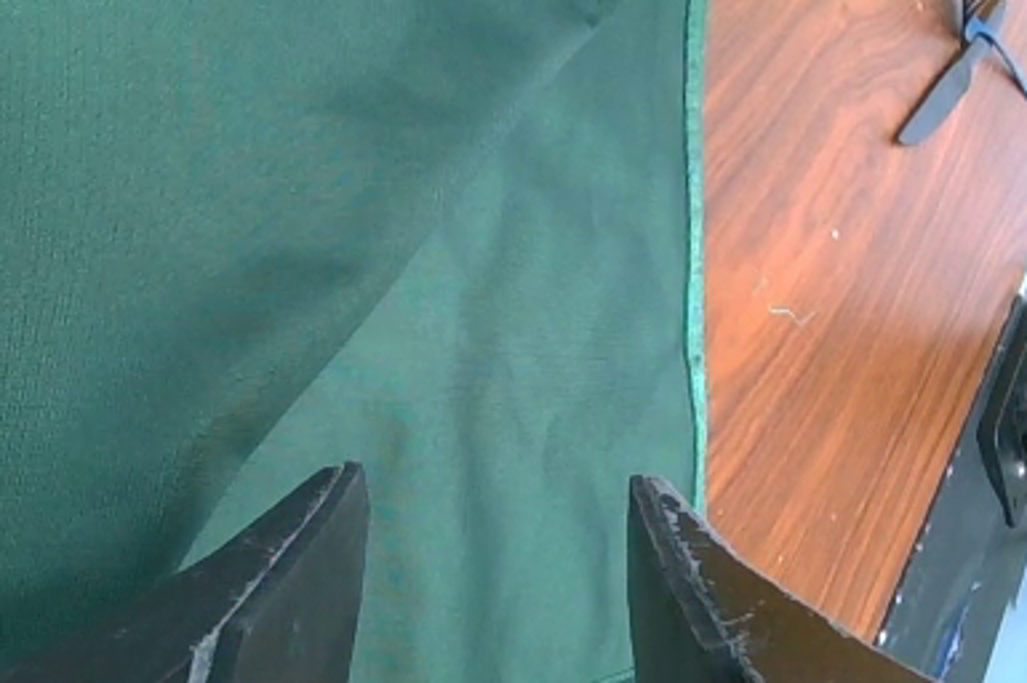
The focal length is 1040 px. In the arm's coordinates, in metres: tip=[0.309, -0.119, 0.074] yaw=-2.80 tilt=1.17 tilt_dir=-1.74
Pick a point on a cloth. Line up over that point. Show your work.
Cloth: pixel (233, 28)
Going straight down, the gripper lands at: (232, 477)
Gap right in the image: about -0.003 m
Gap up in the image: about 0.083 m
Image right, in the arm's axes = (cos(yaw), sin(yaw)) = (cos(-2.80), sin(-2.80)) = (-0.942, -0.335)
Image up, in the arm's axes = (-sin(yaw), cos(yaw)) = (0.335, -0.942)
Move = gap right * image right + gap up * image up = -0.003 * (-0.942, -0.335) + 0.083 * (0.335, -0.942) = (0.031, -0.077) m
Target = tip + move = (0.309, -0.119) + (0.031, -0.077) = (0.340, -0.196) m
Distance to move = sqrt(0.031^2 + (-0.077)^2) = 0.083 m
Lined up already (within 0.02 m)? 0.083 >= 0.02, so no
